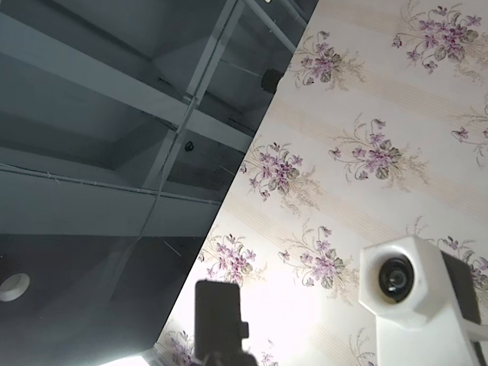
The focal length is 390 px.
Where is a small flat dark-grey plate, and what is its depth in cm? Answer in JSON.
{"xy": [217, 317], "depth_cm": 10.5}
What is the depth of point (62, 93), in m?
2.235
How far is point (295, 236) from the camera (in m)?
0.751
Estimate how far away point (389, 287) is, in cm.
18.2
